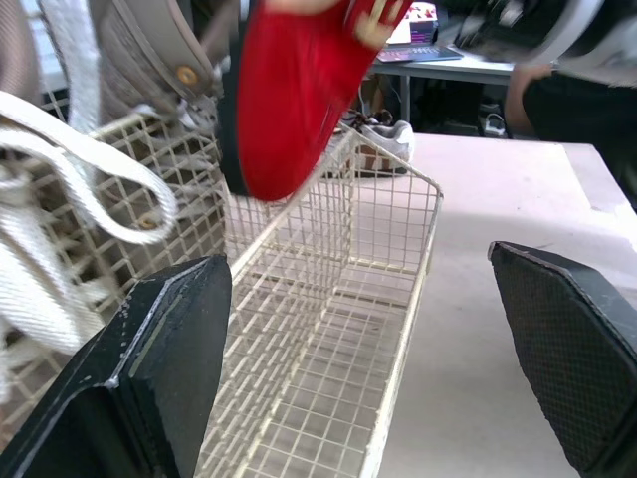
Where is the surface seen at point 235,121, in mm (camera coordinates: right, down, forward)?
(-33, -43, 148)

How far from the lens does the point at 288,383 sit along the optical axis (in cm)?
26.9

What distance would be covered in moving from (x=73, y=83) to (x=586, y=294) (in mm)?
249

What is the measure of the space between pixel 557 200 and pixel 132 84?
47.4 cm

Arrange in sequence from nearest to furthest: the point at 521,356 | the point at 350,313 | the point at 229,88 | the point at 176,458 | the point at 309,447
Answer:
the point at 176,458, the point at 521,356, the point at 229,88, the point at 309,447, the point at 350,313

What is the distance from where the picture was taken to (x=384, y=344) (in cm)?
29.6

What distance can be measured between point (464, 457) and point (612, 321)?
0.649 ft

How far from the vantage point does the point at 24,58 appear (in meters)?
0.123

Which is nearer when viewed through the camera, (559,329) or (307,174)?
(559,329)

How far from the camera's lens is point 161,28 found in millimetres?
173

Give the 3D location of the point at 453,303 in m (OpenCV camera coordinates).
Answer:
(0.112, 0.057, 0.330)

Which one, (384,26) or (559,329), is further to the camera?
(384,26)

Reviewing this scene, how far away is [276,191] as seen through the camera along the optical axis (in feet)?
0.572

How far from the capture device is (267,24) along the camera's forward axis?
0.454 ft

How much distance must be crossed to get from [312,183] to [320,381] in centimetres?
14.2

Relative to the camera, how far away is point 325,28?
0.519ft

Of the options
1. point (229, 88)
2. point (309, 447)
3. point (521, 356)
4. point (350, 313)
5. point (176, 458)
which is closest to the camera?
point (176, 458)

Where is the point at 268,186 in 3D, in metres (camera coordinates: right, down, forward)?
(-0.023, -0.021, 0.170)

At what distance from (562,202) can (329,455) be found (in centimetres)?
40.9

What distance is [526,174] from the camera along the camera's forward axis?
53.5cm

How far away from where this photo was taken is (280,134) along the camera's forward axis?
0.161m

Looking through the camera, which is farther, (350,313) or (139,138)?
(350,313)
